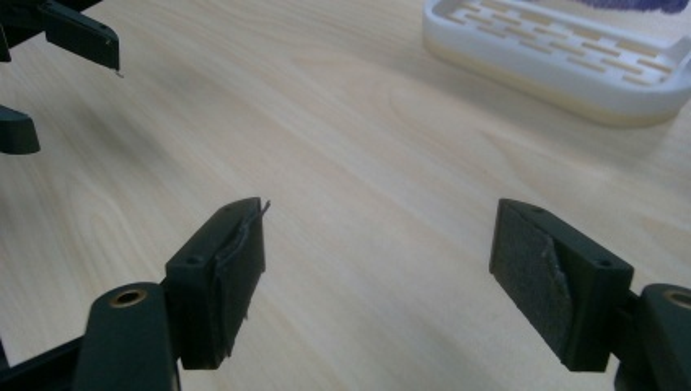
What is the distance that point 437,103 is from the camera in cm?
22.8

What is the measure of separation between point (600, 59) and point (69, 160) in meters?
0.360

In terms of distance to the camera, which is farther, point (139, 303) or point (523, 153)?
point (523, 153)

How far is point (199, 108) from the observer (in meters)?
0.264

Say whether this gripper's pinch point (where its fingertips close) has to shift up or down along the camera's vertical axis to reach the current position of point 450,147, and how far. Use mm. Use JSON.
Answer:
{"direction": "up", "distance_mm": 35}

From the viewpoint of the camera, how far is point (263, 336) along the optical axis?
16.4 centimetres

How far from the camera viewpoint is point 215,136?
0.801 ft

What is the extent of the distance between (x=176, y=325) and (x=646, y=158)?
22.6 cm

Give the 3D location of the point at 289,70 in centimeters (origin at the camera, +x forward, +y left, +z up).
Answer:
(27.2, 4.3, 9.6)

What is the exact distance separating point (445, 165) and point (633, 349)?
0.145 m

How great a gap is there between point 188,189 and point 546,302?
20.4 centimetres

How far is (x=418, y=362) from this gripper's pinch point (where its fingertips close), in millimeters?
76

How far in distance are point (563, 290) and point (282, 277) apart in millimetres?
133

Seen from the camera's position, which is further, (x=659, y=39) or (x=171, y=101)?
(x=171, y=101)

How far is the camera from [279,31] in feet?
1.000

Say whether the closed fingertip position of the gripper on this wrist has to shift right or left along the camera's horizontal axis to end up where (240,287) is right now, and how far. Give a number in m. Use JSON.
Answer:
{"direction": "left", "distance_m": 0.032}

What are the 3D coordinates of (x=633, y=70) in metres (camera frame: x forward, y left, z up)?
(0.201, -0.165, 0.071)

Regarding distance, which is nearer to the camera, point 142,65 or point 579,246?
point 579,246

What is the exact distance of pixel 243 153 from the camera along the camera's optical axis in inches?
9.08

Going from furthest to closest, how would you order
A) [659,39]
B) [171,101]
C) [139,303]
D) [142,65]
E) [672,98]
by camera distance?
1. [142,65]
2. [171,101]
3. [659,39]
4. [672,98]
5. [139,303]

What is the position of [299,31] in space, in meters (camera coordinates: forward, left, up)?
(0.300, 0.039, 0.139)

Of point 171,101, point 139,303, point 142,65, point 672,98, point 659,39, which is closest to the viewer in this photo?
point 139,303

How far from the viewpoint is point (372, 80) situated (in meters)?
0.250

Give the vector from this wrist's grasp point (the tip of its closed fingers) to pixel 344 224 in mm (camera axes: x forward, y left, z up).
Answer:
(77, 9, -9)

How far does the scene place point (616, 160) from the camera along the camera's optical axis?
7.28 inches

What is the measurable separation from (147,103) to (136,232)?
0.121 m

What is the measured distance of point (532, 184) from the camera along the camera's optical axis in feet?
0.607
